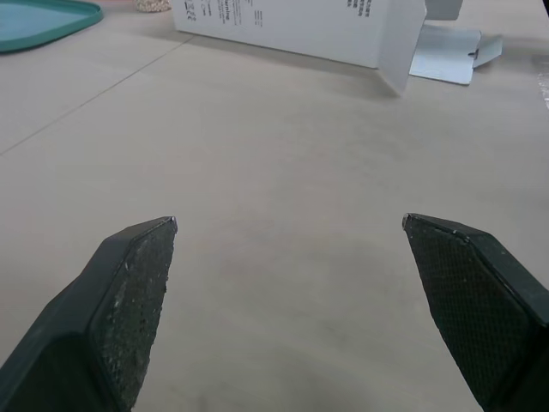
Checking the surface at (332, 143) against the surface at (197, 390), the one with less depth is the surface at (197, 390).
